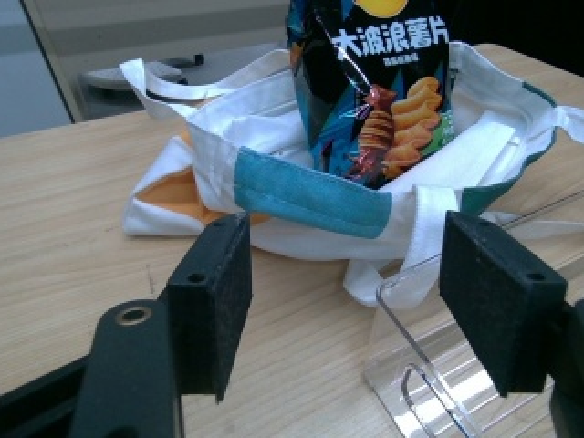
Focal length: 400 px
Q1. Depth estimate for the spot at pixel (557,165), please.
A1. It's 40.3 cm away.

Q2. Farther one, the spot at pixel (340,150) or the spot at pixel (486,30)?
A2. The spot at pixel (486,30) lies farther out.

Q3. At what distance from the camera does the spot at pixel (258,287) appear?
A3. 28.7 cm.

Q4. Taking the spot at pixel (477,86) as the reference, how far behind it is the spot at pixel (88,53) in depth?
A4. 89.8 cm more distance.

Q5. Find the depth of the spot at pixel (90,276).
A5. I'd say 29.7 cm.

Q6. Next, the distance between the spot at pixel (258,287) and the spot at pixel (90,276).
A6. About 12.5 cm.

